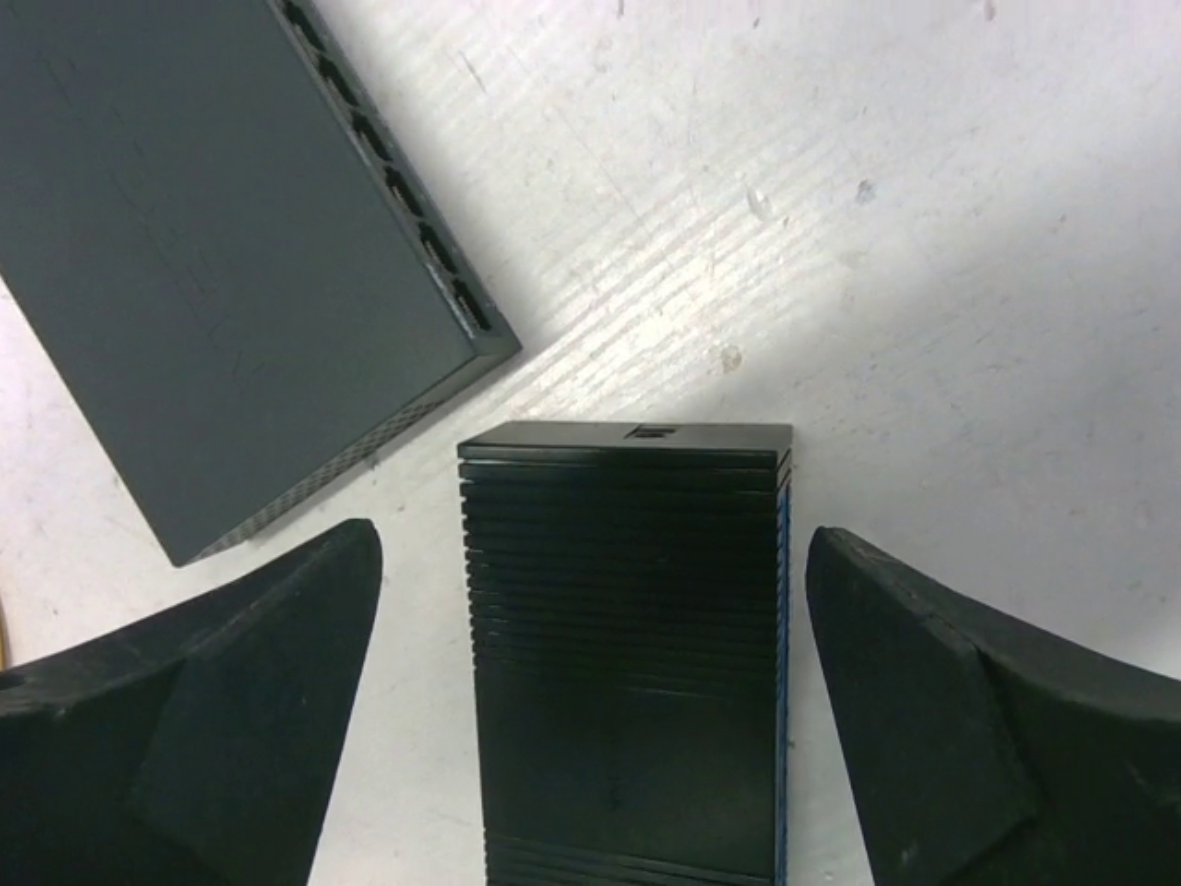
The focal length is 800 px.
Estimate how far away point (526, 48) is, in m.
0.175
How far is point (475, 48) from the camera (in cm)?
17.8
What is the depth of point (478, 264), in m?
0.186
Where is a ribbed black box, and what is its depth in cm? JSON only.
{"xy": [622, 515], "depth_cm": 15.8}
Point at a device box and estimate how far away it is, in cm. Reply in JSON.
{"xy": [209, 226], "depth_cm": 17.6}
